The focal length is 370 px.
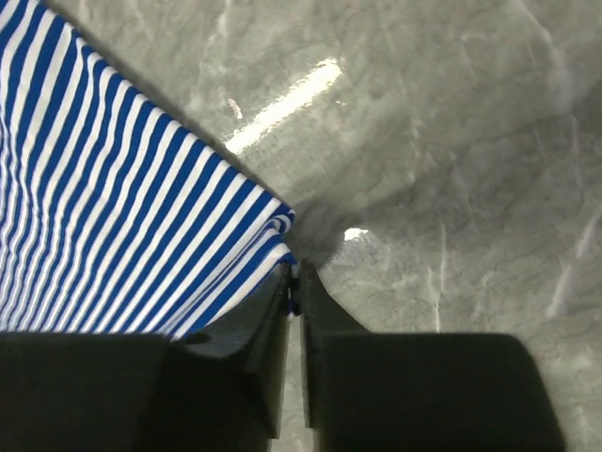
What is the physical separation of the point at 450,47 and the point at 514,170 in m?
0.048

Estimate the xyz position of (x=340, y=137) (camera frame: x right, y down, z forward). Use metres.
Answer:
(0.013, -0.034, 0.148)

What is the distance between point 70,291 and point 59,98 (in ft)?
0.429

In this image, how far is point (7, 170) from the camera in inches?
8.48

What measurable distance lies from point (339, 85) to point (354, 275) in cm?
8.5

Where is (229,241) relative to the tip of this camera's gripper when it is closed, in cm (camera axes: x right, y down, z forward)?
(-3.4, -1.0, 3.4)

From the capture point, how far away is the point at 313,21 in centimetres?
13.2

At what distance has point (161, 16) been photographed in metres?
0.153

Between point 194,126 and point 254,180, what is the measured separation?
0.123 feet

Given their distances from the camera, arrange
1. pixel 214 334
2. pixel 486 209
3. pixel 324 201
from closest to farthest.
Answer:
pixel 214 334 < pixel 486 209 < pixel 324 201

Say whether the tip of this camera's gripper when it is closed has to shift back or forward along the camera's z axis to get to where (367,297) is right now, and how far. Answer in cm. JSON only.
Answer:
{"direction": "forward", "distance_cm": 2.8}

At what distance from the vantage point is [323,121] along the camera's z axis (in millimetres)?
147

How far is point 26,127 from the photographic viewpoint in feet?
0.646

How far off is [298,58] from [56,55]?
0.124 meters

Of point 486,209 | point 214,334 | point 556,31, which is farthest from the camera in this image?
point 486,209

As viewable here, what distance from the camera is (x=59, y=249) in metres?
0.234

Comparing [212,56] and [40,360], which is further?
[212,56]

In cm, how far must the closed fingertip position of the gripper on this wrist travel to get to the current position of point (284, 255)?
2.1

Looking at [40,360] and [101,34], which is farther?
[101,34]

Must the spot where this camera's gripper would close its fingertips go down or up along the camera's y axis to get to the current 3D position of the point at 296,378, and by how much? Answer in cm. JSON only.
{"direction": "down", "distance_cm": 7.5}

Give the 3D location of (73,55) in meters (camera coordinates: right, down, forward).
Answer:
(-0.111, -0.080, 0.173)

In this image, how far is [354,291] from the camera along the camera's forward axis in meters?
0.179

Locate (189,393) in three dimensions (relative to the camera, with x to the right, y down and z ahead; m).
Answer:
(-0.016, 0.023, 0.050)

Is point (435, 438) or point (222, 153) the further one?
point (222, 153)

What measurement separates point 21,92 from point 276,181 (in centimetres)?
14.3

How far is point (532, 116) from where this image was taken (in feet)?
0.396

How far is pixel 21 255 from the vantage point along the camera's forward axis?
25.6 centimetres
